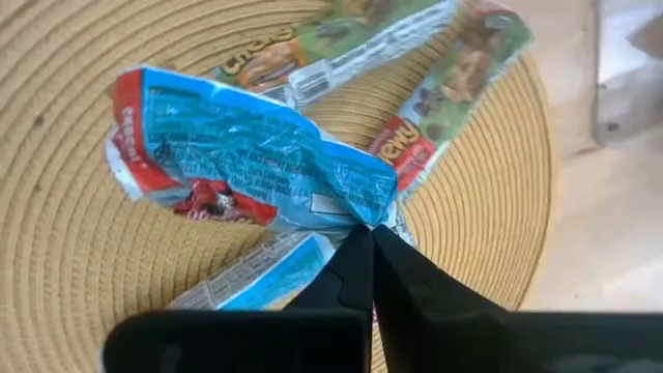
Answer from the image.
* **farthest of the spot at <655, 247> and the spot at <639, 156>:** the spot at <655, 247>
* **the spot at <548, 52> z distance from camera:** 21.4 cm
* **the spot at <638, 273> camera range:** 33.7 cm
* **farther of the spot at <430, 55> and the spot at <243, 28>:** the spot at <430, 55>
* **distance camera to the spot at <418, 109>:** 16.3 cm
* **the spot at <548, 52> / the spot at <430, 55> distance:** 9.3 cm
